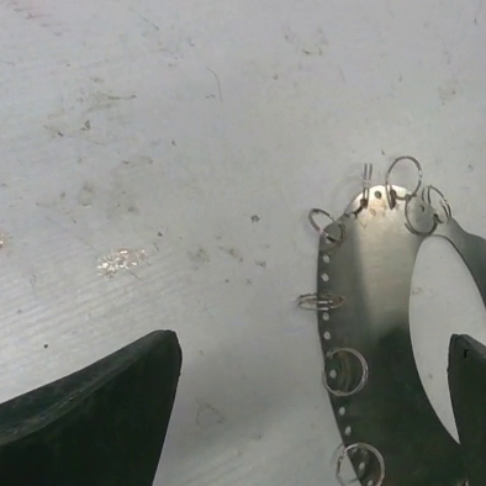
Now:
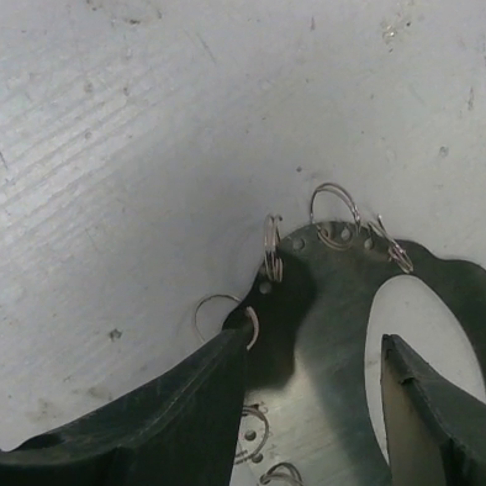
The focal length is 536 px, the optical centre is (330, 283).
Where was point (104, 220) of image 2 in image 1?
[266, 147]
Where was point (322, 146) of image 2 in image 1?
[397, 143]
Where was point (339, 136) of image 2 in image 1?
[408, 140]
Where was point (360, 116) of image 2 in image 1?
[421, 133]
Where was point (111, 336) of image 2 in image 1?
[252, 217]
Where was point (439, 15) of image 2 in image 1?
[471, 92]
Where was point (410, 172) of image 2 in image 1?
[448, 173]
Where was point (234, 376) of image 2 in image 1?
on the gripper
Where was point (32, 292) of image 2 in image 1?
[214, 176]
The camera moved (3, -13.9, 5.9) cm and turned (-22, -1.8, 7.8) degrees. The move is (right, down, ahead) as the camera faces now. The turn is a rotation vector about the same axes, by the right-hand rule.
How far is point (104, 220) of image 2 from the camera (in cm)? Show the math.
In image 1: (266, 147)
Lens distortion: small
Corrected for the turn = (266, 147) rotated by (22, 1.8, -7.8) degrees = (235, -96)
Shift in y = -96 - 220 = -316 px
Pixels from centre = -96 - 283 = -379 px
Depth = (focal length * move down - pixels from centre * move ahead) / shift = (536 * (-13.9) - (-379) * 5.9) / (-316) = (-7450.4 - (-2236.1)) / (-316) = -5214.3 / (-316) = 16.5 cm
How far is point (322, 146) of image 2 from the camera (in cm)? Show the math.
In image 1: (397, 143)
Lens distortion: small
Corrected for the turn = (397, 143) rotated by (22, 1.8, -7.8) degrees = (390, -128)
Shift in y = -128 - 146 = -274 px
Pixels from centre = -128 - 283 = -411 px
Depth = (focal length * move down - pixels from centre * move ahead) / shift = (536 * (-13.9) - (-411) * 5.9) / (-274) = (-7450.4 - (-2424.9)) / (-274) = -5025.5 / (-274) = 18.3 cm
